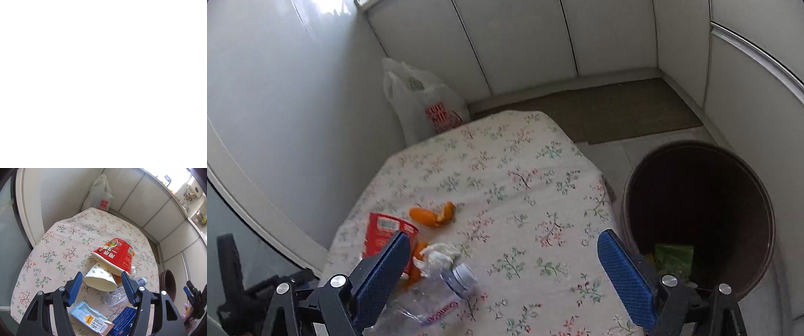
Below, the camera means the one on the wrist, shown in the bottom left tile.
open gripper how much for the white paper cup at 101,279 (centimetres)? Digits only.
8.3
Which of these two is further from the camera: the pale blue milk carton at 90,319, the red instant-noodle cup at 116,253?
red instant-noodle cup
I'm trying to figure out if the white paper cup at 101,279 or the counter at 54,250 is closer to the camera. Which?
white paper cup
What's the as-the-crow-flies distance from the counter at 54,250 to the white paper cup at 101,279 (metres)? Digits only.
0.177
